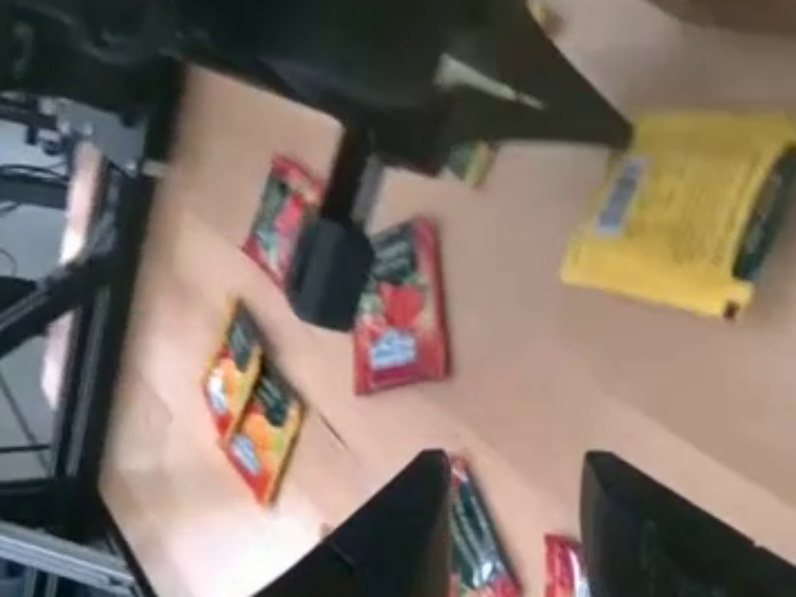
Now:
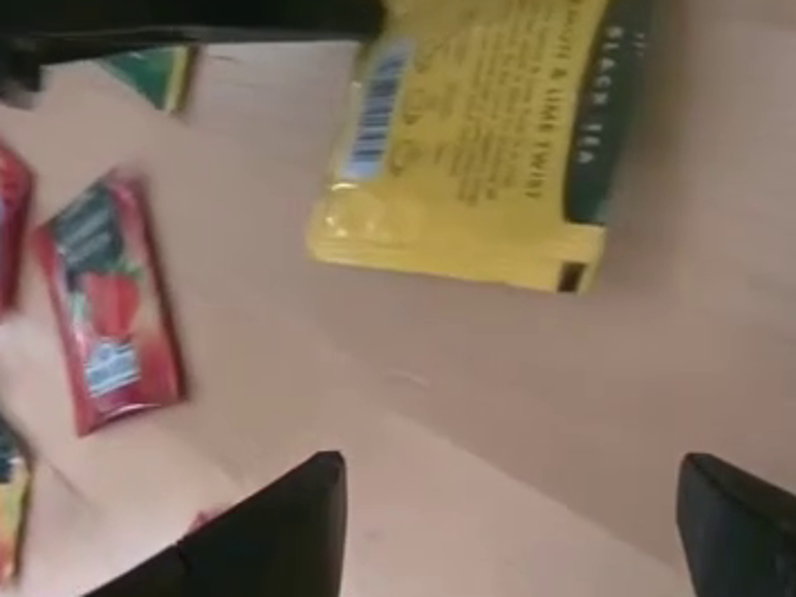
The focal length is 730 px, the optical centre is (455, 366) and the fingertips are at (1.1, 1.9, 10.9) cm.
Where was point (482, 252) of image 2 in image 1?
[679, 291]
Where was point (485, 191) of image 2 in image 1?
[688, 257]
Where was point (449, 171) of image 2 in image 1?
[666, 242]
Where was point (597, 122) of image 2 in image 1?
[760, 227]
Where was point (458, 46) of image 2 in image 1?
[679, 168]
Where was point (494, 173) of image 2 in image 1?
[695, 248]
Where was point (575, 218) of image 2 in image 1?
[737, 276]
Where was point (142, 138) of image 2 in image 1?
[445, 197]
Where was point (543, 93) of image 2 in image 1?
[730, 206]
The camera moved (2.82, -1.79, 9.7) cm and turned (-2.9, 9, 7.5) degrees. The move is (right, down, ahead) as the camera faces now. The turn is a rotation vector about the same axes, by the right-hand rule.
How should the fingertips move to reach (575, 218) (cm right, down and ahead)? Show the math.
Same point in image 1: (737, 276)
Lens distortion: too large to triangulate
Depth by eye ≈ 12.2 cm
Right of the camera = (x − centre x) × depth ÷ focal length = (575 − 455) × 12.2 ÷ 730 = 2.0 cm
Down from the camera = (y − centre y) × depth ÷ focal length = (218 − 366) × 12.2 ÷ 730 = -2.5 cm
From the fingertips = (right, down, depth) − fingertips = (2.0, -2.5, 12.2) − (1.1, 1.9, 10.9) = (0.9, -4.4, 1.3) cm
Between the fingers? no
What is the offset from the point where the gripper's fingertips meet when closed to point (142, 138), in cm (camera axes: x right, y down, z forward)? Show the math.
Same point in image 1: (445, 197)
Lens distortion: small
With the camera's turn undone = (445, 197) rotated by (2.9, -9, -7.5) degrees = (303, 165)
Parallax in x = 303 − 142 = 161 px
Pixels from centre = 303 − 455 = -152 px
Depth = (focal length × move right − pixels from centre × move ahead) ÷ parallax = (730 × 2.82 − (-152) × 9.7) ÷ 161 = (2058.6 − (-1474.4)) ÷ 161 = 3533 ÷ 161 = 21.9 cm
Right of the camera = (x − centre x) × depth ÷ focal length = (142 − 455) × 21.9 ÷ 730 = -9.4 cm
Down from the camera = (y − centre y) × depth ÷ focal length = (138 − 366) × 21.9 ÷ 730 = -6.8 cm
From the fingertips = (right, down, depth) − fingertips = (-9.4, -6.8, 21.9) − (1.1, 1.9, 10.9) = (-10.5, -8.7, 11.0) cm
Between the fingers? no
